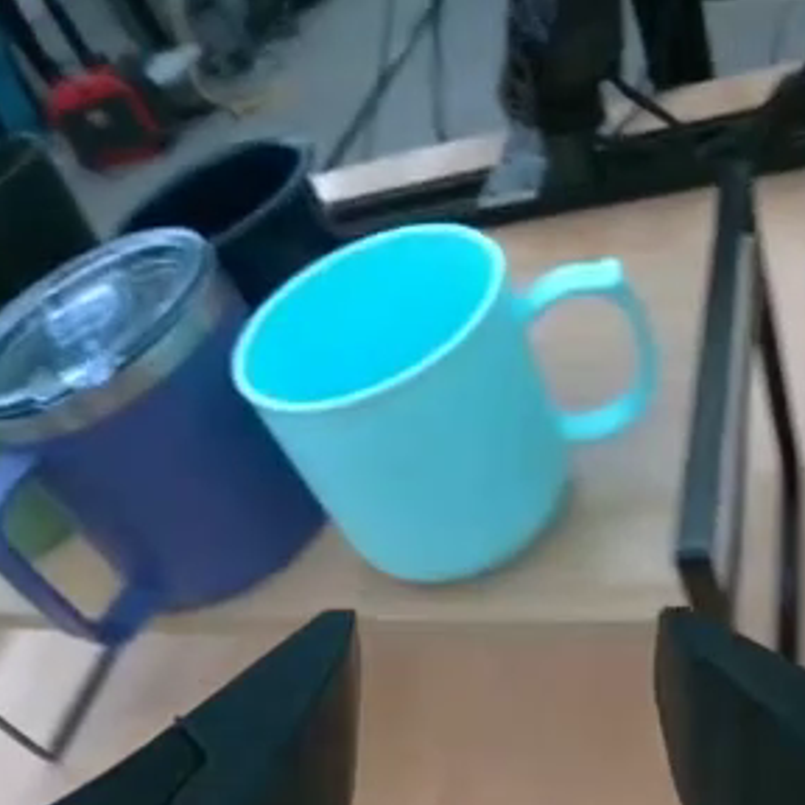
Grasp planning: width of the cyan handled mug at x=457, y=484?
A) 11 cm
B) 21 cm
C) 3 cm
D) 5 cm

A) 11 cm

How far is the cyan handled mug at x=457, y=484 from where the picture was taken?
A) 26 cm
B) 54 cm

A) 26 cm

